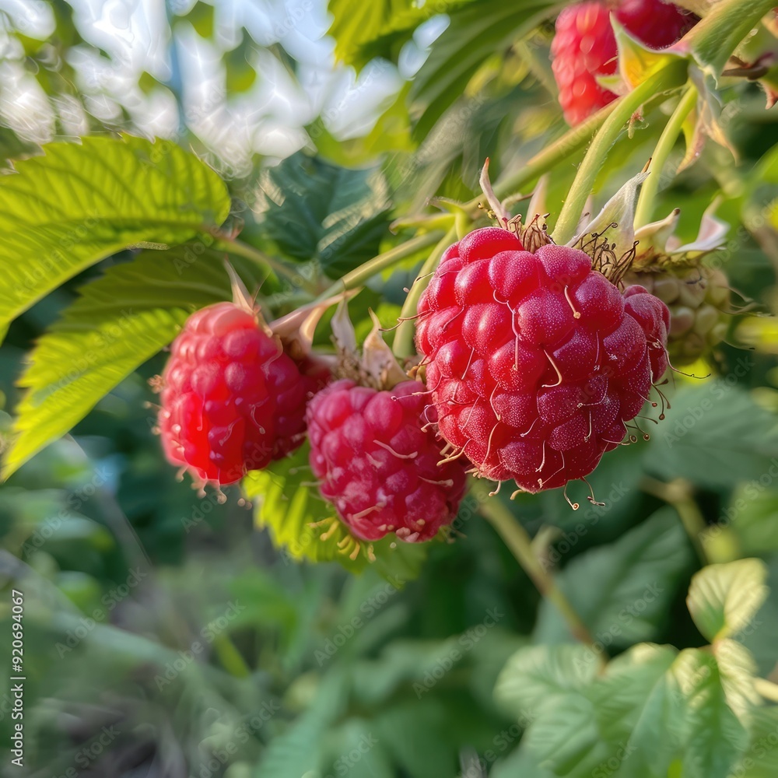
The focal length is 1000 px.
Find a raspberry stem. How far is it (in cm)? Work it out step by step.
Position in the image: (608, 141)
Endpoints: (551, 236), (678, 60)
Span in pixels = √((678 - 551)² + (236 - 60)²) = 217 px
Actual span ≈ 1.8 cm
Distance = focal length × actual span / span in pixels = 1000 × 1.8 / 217 = 8.3 cm
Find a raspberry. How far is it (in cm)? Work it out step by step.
Position in the image: (535, 358)
Endpoints: (451, 246), (605, 449)
Span in pixels = √((605 - 451)² + (449 - 246)²) = 255 px
Actual span ≈ 2.1 cm
Distance = focal length × actual span / span in pixels = 1000 × 2.1 / 255 = 8.2 cm
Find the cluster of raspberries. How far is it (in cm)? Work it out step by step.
Position in the image: (474, 402)
Endpoints: (163, 437), (665, 344)
Span in pixels = √((665 - 163)² + (437 - 344)²) = 511 px
Actual span ≈ 4.4 cm
Distance = focal length × actual span / span in pixels = 1000 × 4.4 / 511 = 8.6 cm
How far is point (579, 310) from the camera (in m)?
0.079
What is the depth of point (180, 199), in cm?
11.5
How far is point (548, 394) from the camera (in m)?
0.080
